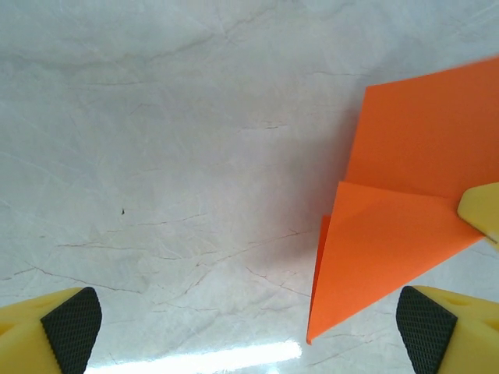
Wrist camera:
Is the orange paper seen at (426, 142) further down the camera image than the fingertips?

no

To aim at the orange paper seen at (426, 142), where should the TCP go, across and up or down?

right 112 millimeters, up 16 millimeters

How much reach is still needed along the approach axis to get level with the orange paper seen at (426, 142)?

roughly 113 millimeters

